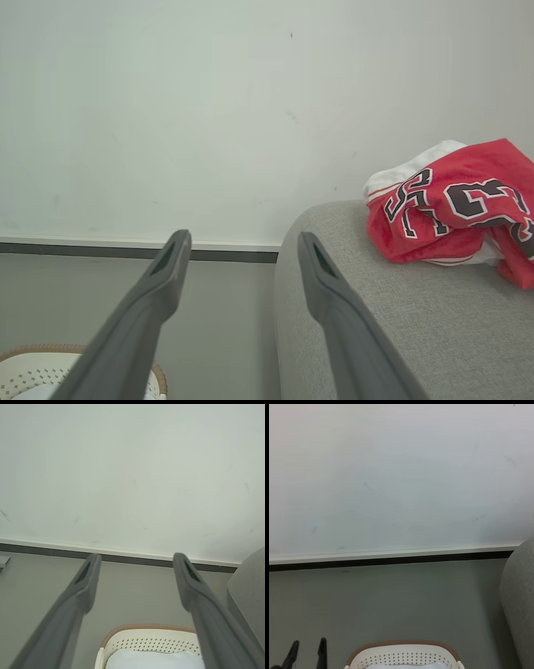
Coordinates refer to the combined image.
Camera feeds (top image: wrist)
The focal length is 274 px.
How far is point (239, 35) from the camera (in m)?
0.55
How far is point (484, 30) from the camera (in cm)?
53.2
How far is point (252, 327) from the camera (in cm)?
60.5
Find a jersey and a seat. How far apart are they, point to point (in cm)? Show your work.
Jersey: at (482, 217), depth ~ 24.3 cm
Seat: at (421, 322), depth ~ 24.3 cm
Offset across the image ~ 11.2 cm
Depth offset = 24.3 - 24.3 = 0.0 cm
Distance = sqrt(offset across the image**2 + depth offset**2) = sqrt(11.2**2 + 0.0**2) = 11.2 cm
